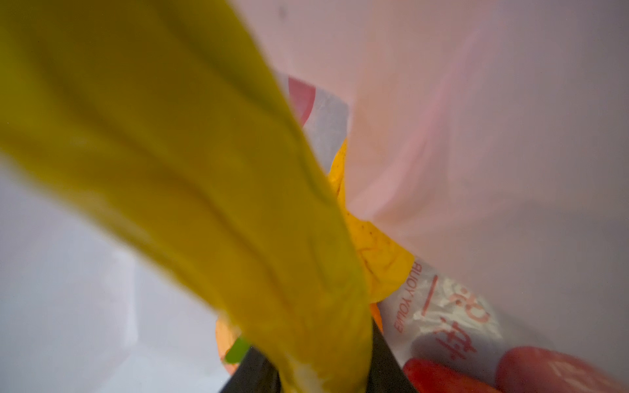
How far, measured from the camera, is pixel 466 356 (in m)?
0.118

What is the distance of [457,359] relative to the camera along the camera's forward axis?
0.121 metres

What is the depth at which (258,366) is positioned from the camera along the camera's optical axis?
6.4 cm

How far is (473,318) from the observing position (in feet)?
0.371

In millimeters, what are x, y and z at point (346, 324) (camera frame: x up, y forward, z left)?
(-32, 55, -7)

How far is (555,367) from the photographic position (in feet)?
0.306

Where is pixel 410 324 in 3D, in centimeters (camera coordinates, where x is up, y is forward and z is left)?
(-7.9, 13.8, -5.8)

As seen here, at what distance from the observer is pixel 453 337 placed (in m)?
0.121

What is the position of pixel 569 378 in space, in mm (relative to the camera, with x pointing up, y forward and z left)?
(-73, 90, -103)

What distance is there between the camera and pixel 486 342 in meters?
0.110

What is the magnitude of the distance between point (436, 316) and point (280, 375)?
10.2 centimetres

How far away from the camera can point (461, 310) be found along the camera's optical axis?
0.383ft

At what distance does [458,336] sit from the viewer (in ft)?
0.391
